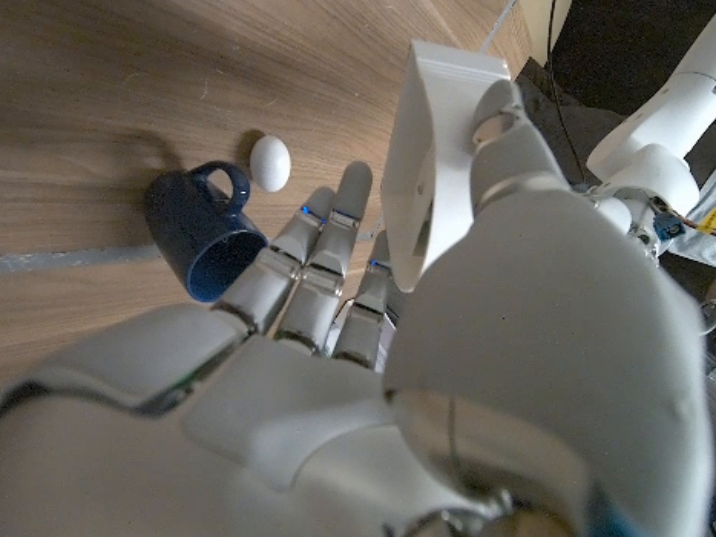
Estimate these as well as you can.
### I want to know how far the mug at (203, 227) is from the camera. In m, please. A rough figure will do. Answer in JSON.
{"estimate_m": 0.31}

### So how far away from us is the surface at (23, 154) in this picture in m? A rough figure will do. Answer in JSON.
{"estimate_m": 0.27}

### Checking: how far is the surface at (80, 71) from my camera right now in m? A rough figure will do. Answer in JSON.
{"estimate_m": 0.26}

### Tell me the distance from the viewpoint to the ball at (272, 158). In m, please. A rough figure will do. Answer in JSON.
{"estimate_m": 0.39}

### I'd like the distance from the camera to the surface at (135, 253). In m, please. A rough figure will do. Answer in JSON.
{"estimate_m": 0.38}

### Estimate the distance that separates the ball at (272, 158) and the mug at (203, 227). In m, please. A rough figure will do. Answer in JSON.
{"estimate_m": 0.12}

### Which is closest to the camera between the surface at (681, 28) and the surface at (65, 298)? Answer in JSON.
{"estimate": "surface at (65, 298)"}

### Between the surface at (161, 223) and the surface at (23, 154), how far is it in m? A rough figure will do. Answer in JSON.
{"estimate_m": 0.09}

